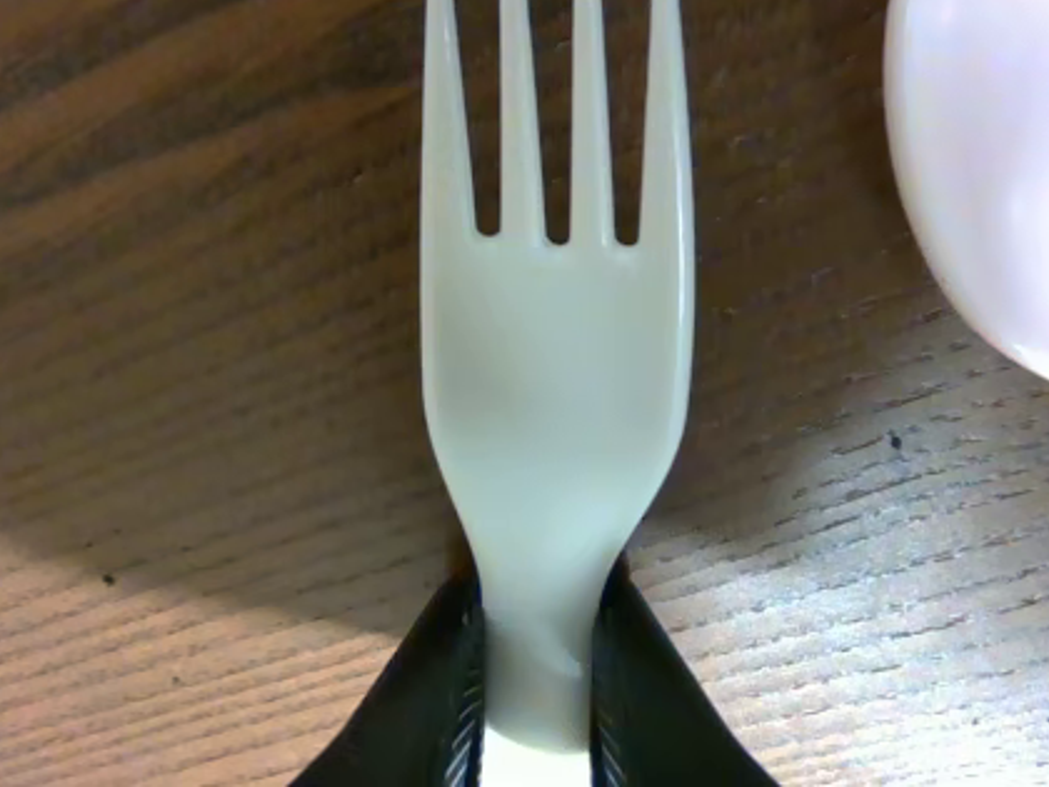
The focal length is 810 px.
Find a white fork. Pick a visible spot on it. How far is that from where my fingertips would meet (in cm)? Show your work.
Where the fingertips would meet: pixel (520, 624), depth ~ 9.5 cm
White fork: pixel (558, 321), depth ~ 8.2 cm
Ahead = object depth - fingertip depth = 8.2 - 9.5 = -1.3 cm
Right of the fingertips ~ 0.4 cm
Down from the fingertips ~ -3.5 cm
Distance = sqrt(ahead**2 + right**2 + down**2) = sqrt((-1.3)**2 + 0.4**2 + (-3.5)**2) = 3.8 cm
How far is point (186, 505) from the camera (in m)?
0.095
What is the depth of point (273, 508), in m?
0.094
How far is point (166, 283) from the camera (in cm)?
8.3
